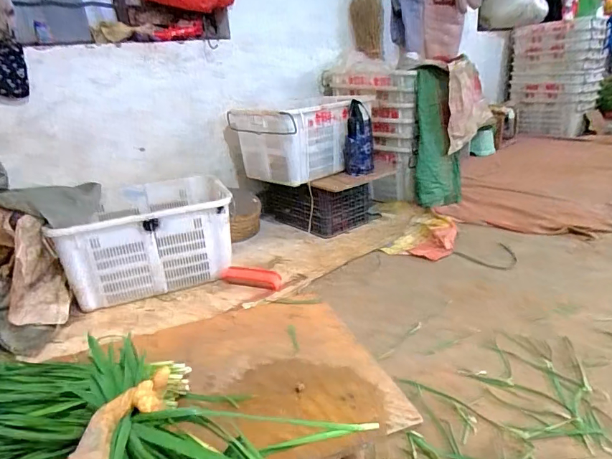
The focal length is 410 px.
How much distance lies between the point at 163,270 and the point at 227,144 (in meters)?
0.880

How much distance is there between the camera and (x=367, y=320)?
139.2cm

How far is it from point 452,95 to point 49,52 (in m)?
1.854

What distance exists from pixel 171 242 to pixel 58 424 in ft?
3.385

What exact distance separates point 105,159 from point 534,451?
5.987 ft

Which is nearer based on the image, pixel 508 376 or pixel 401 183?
pixel 508 376

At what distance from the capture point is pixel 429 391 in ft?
3.489

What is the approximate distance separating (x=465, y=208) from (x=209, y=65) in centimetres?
157.8

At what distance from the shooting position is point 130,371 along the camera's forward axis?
47.2 cm

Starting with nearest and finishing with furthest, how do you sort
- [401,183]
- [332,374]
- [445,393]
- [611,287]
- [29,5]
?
[332,374] → [445,393] → [611,287] → [29,5] → [401,183]

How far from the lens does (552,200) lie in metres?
2.340

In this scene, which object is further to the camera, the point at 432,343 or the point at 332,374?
the point at 432,343

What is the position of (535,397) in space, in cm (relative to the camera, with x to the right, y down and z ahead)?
(56.5, 41.4, 102.9)

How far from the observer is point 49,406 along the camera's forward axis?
22.57 inches

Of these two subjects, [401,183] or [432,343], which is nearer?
[432,343]

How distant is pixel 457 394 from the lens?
1.061 metres

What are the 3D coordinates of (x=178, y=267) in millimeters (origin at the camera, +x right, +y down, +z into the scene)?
(-503, 151, 1614)

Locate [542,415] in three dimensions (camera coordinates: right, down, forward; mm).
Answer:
(553, 436, 980)

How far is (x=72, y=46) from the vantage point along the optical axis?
165.4 centimetres

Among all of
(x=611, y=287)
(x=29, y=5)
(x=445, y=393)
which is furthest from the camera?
(x=29, y=5)

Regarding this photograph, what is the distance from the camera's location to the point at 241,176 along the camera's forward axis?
2.242 metres

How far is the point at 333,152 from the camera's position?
2.040 metres

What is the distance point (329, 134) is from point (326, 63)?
85.2 cm
